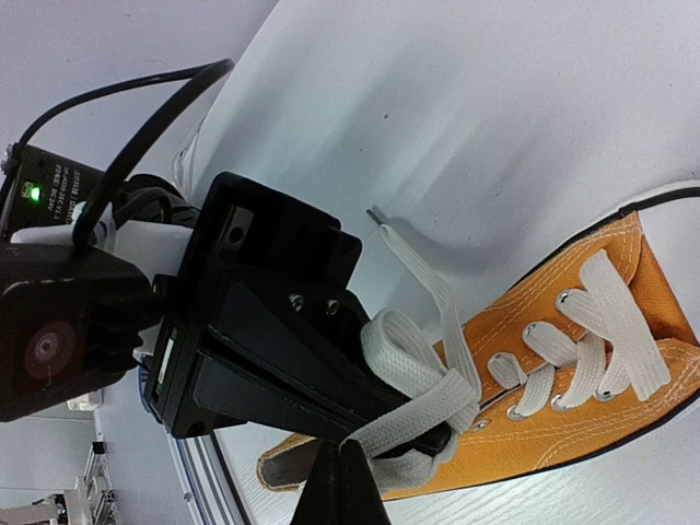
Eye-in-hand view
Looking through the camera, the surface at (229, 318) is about 4.3 inches away.
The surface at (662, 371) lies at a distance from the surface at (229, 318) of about 5.2 inches.
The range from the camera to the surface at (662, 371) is 3.1 inches.
